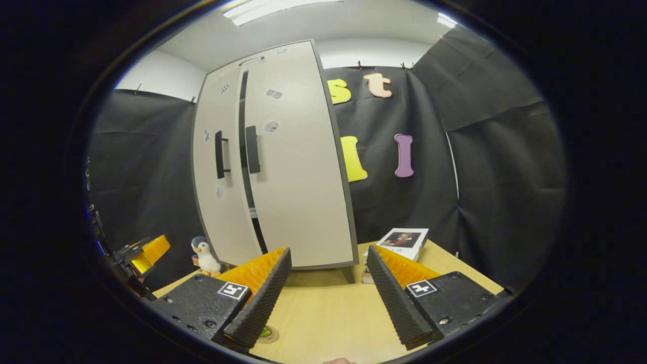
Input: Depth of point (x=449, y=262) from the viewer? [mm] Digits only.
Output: 390
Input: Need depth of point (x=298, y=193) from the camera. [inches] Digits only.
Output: 16.4
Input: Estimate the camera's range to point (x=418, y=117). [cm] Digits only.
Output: 82.9
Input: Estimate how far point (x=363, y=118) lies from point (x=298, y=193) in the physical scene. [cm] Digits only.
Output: 73.5
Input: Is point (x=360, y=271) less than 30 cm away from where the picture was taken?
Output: no
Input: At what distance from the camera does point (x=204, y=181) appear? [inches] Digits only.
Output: 16.4
